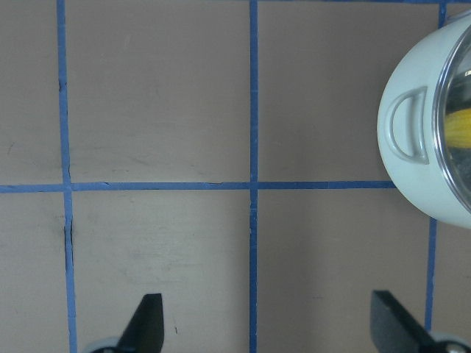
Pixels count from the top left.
<question>Is the lid @ column 458, row 101 further left than the gripper is?</question>
<answer>no</answer>
<question>if the hand moves 40 centimeters straight ahead, does it still fall short of the lid @ column 458, row 101</question>
<answer>no</answer>
<question>How big a vertical shift, in the gripper's own frame, aims the gripper at the lid @ column 458, row 101 in cm?</question>
<answer>up: 12.1</answer>
